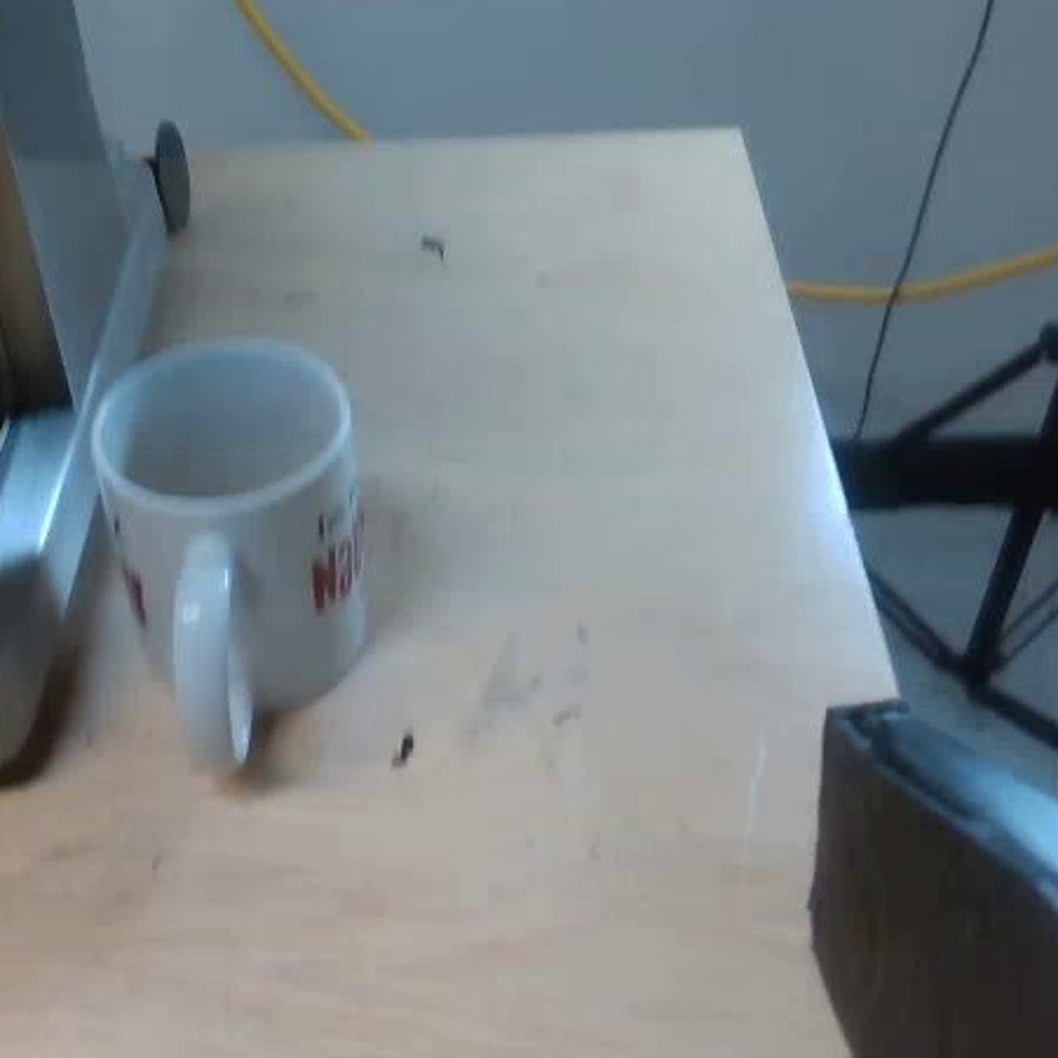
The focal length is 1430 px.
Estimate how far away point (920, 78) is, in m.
1.24
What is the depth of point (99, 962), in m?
0.42
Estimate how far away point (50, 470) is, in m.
0.50
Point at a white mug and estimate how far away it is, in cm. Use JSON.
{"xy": [226, 465], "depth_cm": 50.0}
